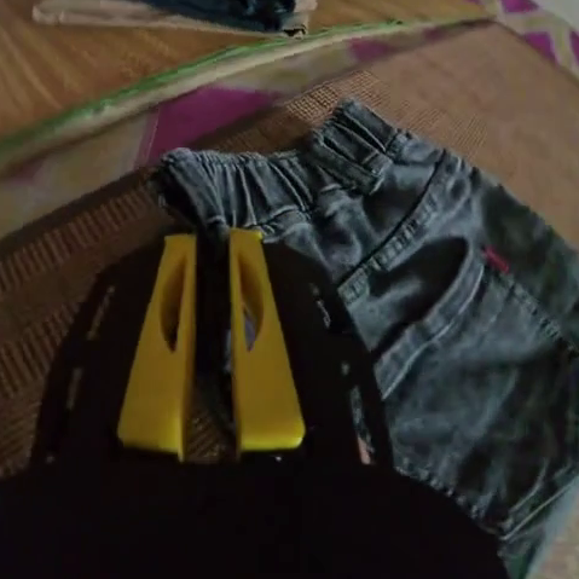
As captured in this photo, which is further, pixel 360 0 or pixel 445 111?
pixel 360 0

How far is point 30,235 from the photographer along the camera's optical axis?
233 millimetres

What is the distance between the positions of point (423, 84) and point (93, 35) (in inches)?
22.71

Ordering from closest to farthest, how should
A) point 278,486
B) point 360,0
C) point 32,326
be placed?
point 278,486
point 32,326
point 360,0

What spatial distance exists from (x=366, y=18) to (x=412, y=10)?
33.4cm

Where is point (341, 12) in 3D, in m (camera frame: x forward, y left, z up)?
(0.614, -0.150, 0.608)

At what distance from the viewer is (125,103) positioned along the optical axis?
1.058 ft

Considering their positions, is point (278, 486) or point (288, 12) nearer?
point (278, 486)

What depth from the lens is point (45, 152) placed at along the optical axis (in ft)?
0.884

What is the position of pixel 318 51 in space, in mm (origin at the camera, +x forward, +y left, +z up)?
(489, -66, 392)

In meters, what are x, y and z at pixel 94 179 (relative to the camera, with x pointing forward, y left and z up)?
(0.273, 0.181, 0.100)

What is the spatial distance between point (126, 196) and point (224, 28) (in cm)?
34.8

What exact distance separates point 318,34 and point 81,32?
418mm

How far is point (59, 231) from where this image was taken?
0.794 ft

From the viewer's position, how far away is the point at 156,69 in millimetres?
359

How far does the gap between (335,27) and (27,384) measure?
751 mm

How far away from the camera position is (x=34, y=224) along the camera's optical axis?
23.8cm

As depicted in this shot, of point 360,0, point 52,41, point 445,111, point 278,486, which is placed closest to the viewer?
point 278,486

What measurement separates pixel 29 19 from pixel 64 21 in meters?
0.107

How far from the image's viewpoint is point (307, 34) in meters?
0.499

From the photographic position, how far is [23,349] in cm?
19.8

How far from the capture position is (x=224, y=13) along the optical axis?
0.386 m

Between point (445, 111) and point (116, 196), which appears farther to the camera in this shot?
point (445, 111)
